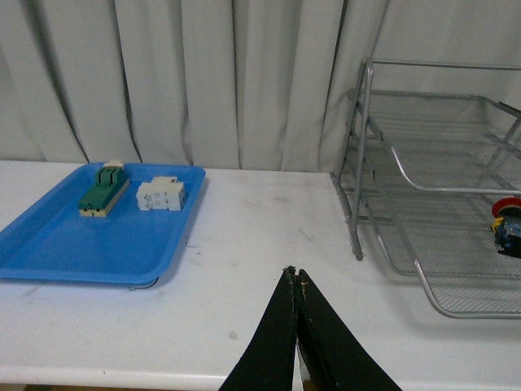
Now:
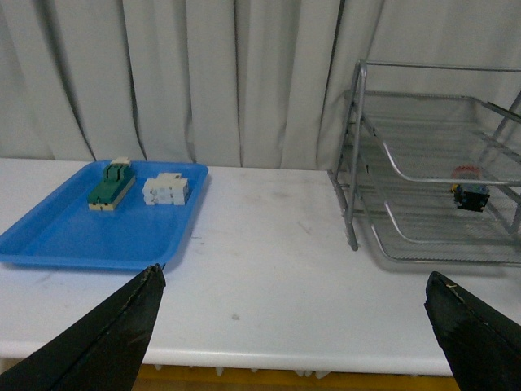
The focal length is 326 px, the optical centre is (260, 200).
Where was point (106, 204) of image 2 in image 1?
[98, 210]
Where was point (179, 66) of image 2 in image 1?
[174, 64]
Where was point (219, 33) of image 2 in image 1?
[216, 30]
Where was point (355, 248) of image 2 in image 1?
[360, 258]
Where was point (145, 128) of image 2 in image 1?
[139, 129]
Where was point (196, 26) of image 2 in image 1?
[192, 22]
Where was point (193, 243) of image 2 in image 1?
[189, 253]
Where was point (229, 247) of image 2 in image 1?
[226, 257]
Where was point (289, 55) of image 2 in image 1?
[290, 53]
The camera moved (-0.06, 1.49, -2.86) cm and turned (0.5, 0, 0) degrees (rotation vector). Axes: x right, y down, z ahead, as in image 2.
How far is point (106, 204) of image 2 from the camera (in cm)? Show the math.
Match in image 1: (98, 210)
Lens distortion: small
Without the rotation = (98, 210) rotated by (-0.5, 0, 0) degrees = (98, 213)
Disparity in y = 213 - 204 = 9 px, too small to triangulate
Depth ≈ 58.8 cm
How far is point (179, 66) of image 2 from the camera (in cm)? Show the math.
Match in image 1: (174, 64)
Lens distortion: small
Without the rotation = (174, 64) rotated by (-0.5, 0, 0) degrees = (174, 67)
Disparity in x = 174 - 179 = -5 px, too small to triangulate
Depth ≈ 62.8 cm
